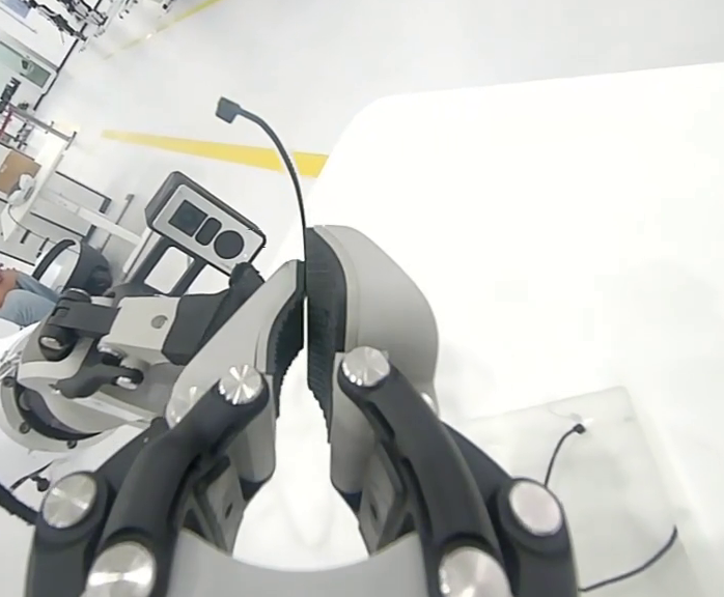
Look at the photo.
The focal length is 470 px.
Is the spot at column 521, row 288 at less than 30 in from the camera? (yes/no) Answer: Yes.
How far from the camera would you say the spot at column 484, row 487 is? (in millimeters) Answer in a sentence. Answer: From the viewpoint of this photo, the spot at column 484, row 487 is 78 mm away.
